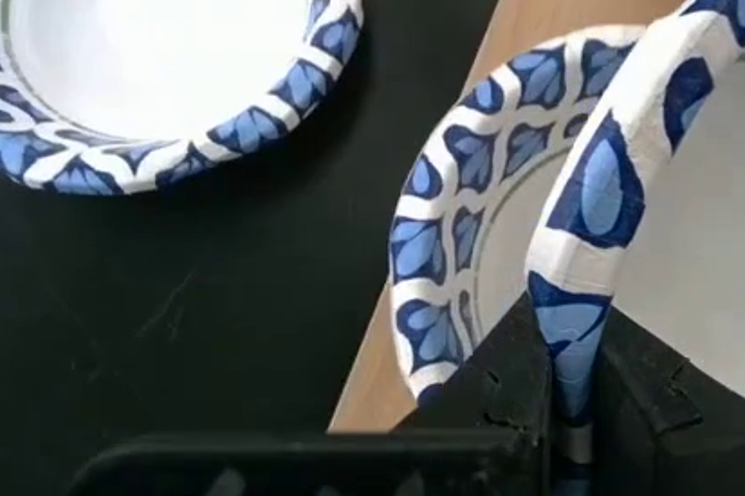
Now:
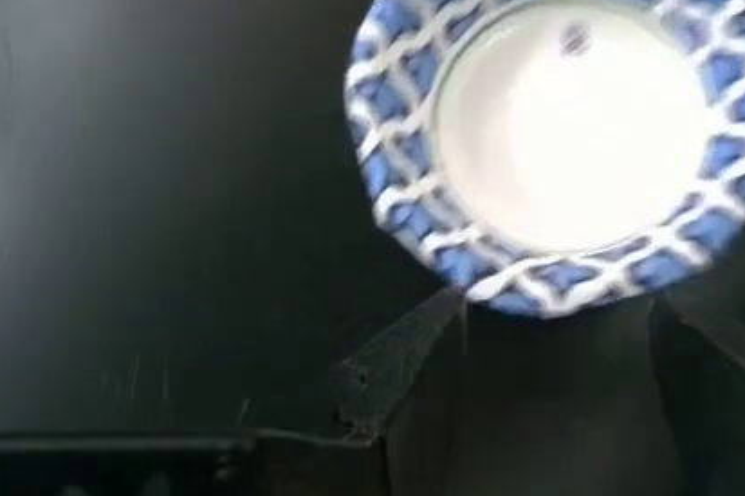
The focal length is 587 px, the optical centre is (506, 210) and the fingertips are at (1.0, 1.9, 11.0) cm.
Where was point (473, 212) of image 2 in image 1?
[55, 112]
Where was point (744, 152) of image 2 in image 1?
[325, 7]
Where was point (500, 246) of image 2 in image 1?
[85, 139]
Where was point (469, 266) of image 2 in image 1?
[22, 149]
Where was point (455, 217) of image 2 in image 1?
[24, 112]
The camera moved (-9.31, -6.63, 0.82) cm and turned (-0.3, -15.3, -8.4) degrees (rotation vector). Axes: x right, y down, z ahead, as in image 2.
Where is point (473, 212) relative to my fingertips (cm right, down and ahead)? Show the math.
Match in image 1: (55, 112)
Lens distortion: small
Without the rotation = (55, 112) rotated by (0.3, 15.3, 8.4) degrees = (281, 78)
Shift in x = 281 - 473 = -192 px
Pixels from centre = 281 - 506 = -225 px
Depth = (focal length * move right - pixels from centre * move ahead) / shift = (587 * (-9.31) - (-225) * 0.82) / (-192) = (-5464.97 - (-184.5)) / (-192) = -5280.47 / (-192) = 27.5 cm
Right of the camera = (x - centre x) * depth / focal length = (473 - 506) * 27.5 / 587 = -1.5 cm
Down from the camera = (y - centre y) * depth / focal length = (212 - 210) * 27.5 / 587 = 0.1 cm
From the fingertips = (right, down, depth) - fingertips = (-1.5, 0.1, 27.5) - (1.0, 1.9, 11.0) = (-2.5, -1.8, 16.5) cm
Between the fingers? no
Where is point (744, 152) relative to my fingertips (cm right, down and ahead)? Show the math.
Match in image 1: (325, 7)
Lens distortion: small
Without the rotation = (325, 7) rotated by (0.3, 15.3, 8.4) degrees = (517, -1)
Shift in x = 517 - 744 = -227 px
Pixels from centre = 517 - 506 = 11 px
Depth = (focal length * move right - pixels from centre * move ahead) / shift = (587 * (-9.31) - 11 * 0.82) / (-227) = (-5464.97 - 9.02) / (-227) = -5473.99 / (-227) = 24.1 cm
Right of the camera = (x - centre x) * depth / focal length = (744 - 506) * 24.1 / 587 = 9.8 cm
Down from the camera = (y - centre y) * depth / focal length = (152 - 210) * 24.1 / 587 = -2.4 cm
From the fingertips = (right, down, depth) - fingertips = (9.8, -2.4, 24.1) - (1.0, 1.9, 11.0) = (8.8, -4.3, 13.1) cm
Between the fingers? no
